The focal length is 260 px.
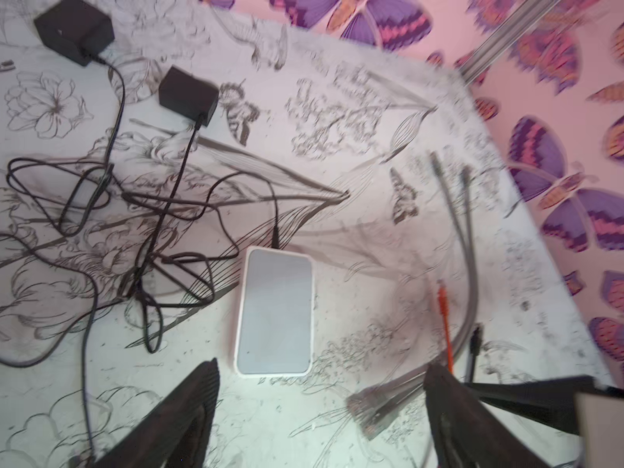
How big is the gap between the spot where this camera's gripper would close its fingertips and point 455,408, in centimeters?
4.4

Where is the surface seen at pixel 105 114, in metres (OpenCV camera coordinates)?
(-0.194, -0.106, 0.253)

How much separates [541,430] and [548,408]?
0.30 metres

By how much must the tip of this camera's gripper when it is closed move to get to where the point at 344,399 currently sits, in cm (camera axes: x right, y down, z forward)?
(3.0, 10.4, 16.7)

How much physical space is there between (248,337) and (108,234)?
0.14 meters

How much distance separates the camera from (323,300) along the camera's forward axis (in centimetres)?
28.7

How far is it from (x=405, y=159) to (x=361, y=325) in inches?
10.53

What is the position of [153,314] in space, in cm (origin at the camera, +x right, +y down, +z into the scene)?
(-12.8, 6.1, 22.0)

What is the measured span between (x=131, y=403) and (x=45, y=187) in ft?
0.56

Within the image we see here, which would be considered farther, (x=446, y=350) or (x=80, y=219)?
(x=446, y=350)

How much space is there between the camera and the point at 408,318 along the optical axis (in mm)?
326

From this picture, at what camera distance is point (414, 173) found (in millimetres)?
426

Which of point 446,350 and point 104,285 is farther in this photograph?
point 446,350

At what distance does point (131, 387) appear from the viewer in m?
0.20

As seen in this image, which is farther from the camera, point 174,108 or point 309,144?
point 309,144

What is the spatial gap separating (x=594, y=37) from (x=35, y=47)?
829 mm

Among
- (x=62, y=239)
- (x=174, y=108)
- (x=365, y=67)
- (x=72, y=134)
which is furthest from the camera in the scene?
(x=365, y=67)

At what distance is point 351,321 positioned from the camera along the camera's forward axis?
11.52 inches

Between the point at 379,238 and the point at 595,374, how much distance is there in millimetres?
493

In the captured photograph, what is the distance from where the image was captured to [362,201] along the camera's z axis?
0.36 metres

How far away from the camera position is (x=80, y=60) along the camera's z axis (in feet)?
0.82

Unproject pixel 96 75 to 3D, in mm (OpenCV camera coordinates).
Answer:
(-210, -145, 261)

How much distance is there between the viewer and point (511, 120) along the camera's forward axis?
598mm

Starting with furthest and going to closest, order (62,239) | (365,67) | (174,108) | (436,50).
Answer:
(436,50)
(365,67)
(174,108)
(62,239)

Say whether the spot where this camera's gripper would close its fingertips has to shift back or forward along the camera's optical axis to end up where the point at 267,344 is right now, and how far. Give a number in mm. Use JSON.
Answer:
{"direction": "forward", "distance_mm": 133}

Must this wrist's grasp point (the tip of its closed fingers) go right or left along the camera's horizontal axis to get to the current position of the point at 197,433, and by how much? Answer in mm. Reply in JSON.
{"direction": "left", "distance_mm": 38}

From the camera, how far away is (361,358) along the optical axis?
284 mm
